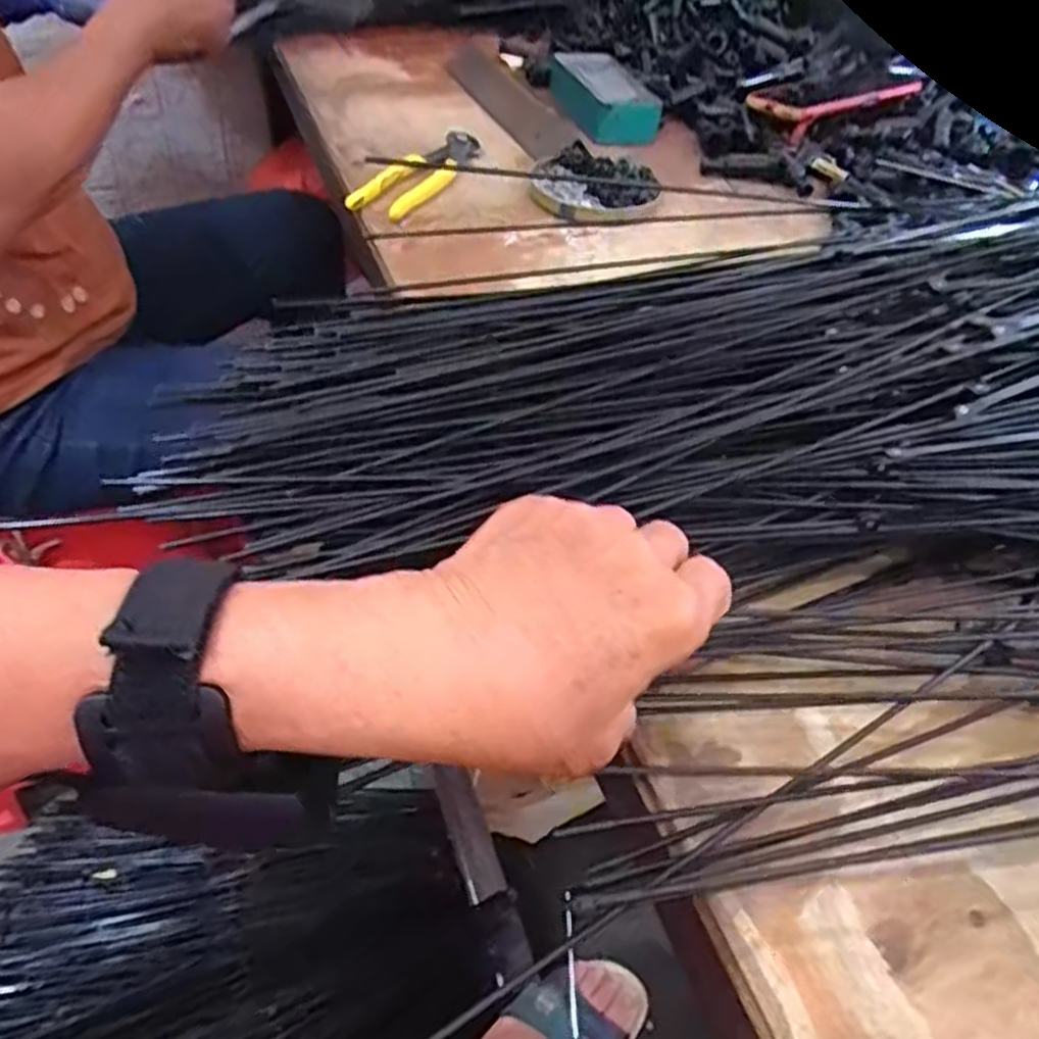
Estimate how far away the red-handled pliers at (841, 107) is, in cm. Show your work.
Edge pixels: (745, 103), (922, 90)
Real size across the line of sight ≈ 17.2 cm
Size in pixels = √((922 − 745)² + (103 − 90)²) = 177 px
Focal length ≈ 780 px
Depth = focal length × real size / size in pixels = 780 × 17.2 / 177 = 75.8 cm
